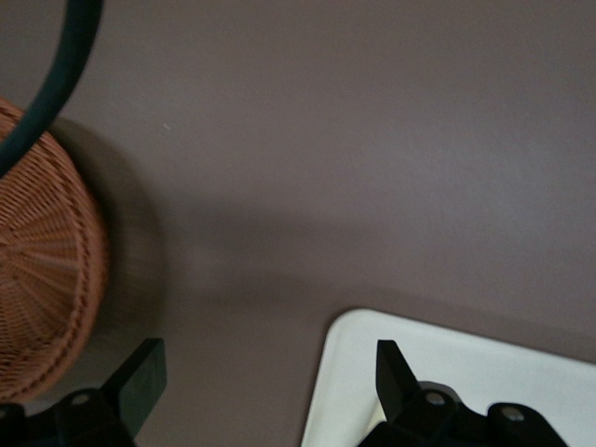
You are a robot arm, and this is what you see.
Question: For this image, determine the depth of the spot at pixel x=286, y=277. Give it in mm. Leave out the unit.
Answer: 335

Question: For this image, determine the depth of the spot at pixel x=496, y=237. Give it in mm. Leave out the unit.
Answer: 306

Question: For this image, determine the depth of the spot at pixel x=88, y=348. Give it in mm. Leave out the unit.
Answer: 368

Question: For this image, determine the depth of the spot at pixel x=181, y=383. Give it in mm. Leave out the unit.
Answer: 360

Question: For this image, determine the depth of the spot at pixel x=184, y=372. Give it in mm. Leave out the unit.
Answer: 358

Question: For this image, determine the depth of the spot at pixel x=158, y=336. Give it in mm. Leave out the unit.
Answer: 357

